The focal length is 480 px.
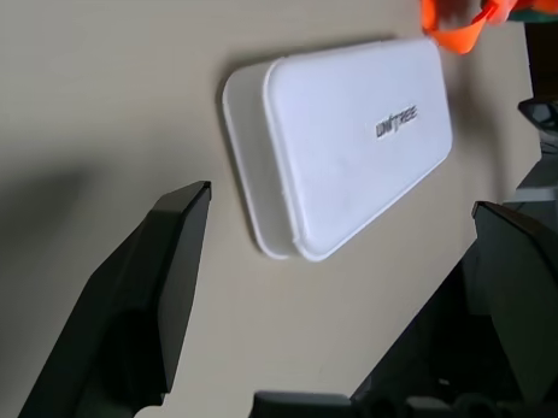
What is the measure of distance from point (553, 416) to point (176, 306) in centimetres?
6.6

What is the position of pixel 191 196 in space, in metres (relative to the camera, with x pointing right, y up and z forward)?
(-0.020, 0.003, 0.111)

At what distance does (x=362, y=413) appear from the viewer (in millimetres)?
62

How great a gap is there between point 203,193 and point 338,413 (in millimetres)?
68

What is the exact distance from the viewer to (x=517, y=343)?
10.0 centimetres

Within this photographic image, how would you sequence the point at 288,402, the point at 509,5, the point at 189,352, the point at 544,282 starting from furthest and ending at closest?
the point at 509,5, the point at 189,352, the point at 544,282, the point at 288,402

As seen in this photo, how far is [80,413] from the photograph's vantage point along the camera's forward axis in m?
0.065

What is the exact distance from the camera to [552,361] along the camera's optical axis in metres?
0.086

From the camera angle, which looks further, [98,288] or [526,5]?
[526,5]

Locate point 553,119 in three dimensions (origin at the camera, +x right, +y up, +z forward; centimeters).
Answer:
(21.2, 6.9, 35.1)

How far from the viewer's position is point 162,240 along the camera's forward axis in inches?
3.70

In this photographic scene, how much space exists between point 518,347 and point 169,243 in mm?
76

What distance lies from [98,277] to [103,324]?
0.012m

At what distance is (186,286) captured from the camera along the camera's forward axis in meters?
0.105

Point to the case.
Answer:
(340,145)

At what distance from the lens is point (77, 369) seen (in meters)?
0.069

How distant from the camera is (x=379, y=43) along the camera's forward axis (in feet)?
0.822

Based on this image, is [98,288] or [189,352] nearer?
[98,288]
